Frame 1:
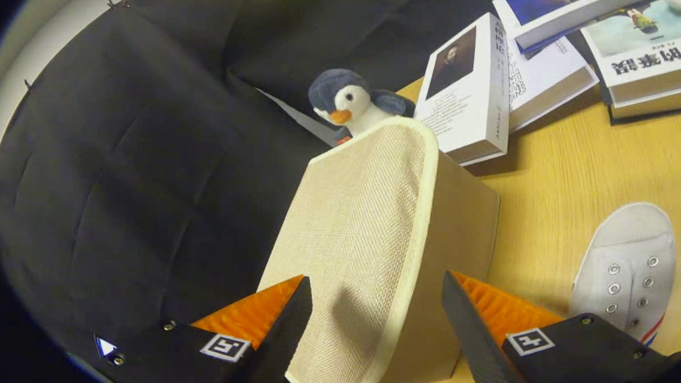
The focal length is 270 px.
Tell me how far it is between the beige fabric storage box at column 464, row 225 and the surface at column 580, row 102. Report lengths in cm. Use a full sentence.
The distance from the beige fabric storage box at column 464, row 225 to the surface at column 580, row 102 is 22.8 cm.
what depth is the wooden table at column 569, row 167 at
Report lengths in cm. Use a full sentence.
Measured from the camera, the wooden table at column 569, row 167 is 21.0 cm away.
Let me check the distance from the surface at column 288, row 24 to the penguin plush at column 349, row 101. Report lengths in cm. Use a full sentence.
The direct distance between the surface at column 288, row 24 and the penguin plush at column 349, row 101 works out to 50.4 cm.
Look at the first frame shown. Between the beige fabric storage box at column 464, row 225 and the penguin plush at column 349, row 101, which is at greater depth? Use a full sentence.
Between the beige fabric storage box at column 464, row 225 and the penguin plush at column 349, row 101, the greater distance from the camera belongs to the penguin plush.
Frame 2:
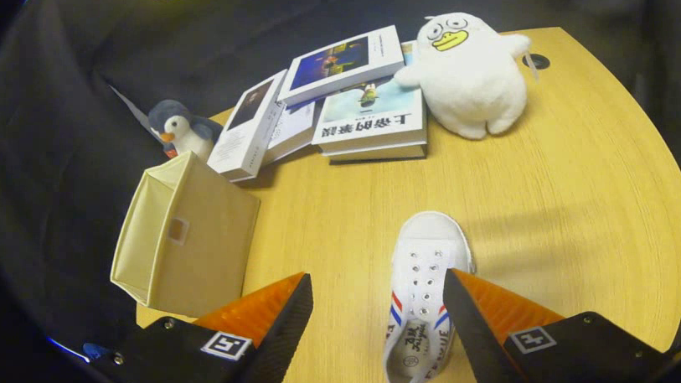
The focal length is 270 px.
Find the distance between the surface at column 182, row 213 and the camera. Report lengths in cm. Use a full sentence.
The surface at column 182, row 213 lies at roughly 34.8 cm from the camera.
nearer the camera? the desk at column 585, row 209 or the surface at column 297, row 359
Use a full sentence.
When the desk at column 585, row 209 and the surface at column 297, row 359 are compared by distance to the camera, the closer is the desk at column 585, row 209.
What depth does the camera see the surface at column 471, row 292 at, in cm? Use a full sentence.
Relative to the camera, the surface at column 471, row 292 sits at a depth of 11.2 cm.
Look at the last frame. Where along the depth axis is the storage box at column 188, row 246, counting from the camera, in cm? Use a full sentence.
Along the camera's viewing axis, the storage box at column 188, row 246 is 34.6 cm out.
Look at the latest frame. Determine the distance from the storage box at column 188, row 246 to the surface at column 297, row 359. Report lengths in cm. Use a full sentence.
Going straight from the storage box at column 188, row 246 to the surface at column 297, row 359 covers 23.2 cm.
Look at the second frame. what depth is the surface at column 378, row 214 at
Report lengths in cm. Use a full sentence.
The estimated depth of the surface at column 378, row 214 from the camera is 37.3 cm.
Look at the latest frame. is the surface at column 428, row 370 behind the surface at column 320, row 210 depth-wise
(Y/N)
N
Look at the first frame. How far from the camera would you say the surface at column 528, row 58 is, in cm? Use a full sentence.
From the lens, the surface at column 528, row 58 is about 23.7 cm away.
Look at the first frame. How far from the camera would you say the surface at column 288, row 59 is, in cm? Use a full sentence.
The range from the camera to the surface at column 288, row 59 is 80.7 cm.
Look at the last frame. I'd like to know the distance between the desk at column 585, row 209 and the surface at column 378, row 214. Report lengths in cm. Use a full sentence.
In the real scene, the desk at column 585, row 209 and the surface at column 378, row 214 are separated by 27.8 cm, point to point.
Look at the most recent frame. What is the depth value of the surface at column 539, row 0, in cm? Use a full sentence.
The camera sees the surface at column 539, row 0 at a depth of 34.8 cm.
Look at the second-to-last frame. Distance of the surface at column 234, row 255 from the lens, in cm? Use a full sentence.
The estimated depth of the surface at column 234, row 255 from the camera is 91.0 cm.
